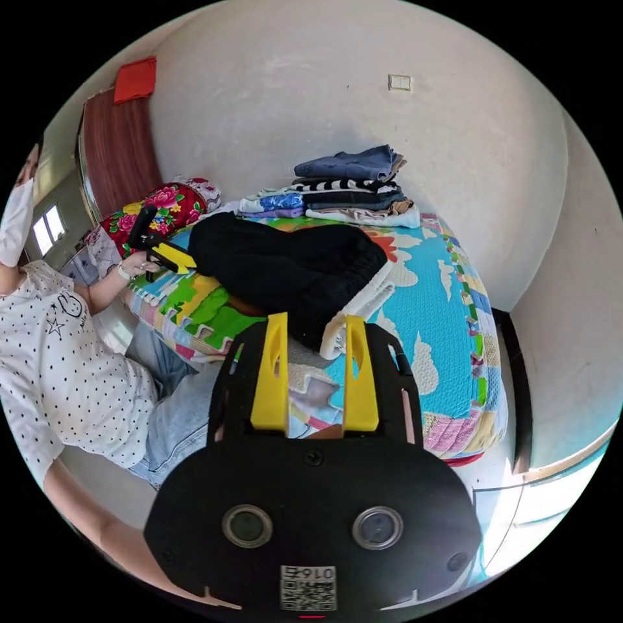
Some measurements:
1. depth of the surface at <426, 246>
589 millimeters
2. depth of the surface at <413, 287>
429 millimeters
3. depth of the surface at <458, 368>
274 millimeters
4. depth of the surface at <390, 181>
633 millimeters
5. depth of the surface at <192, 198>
1157 millimeters
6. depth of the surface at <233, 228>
795 millimeters
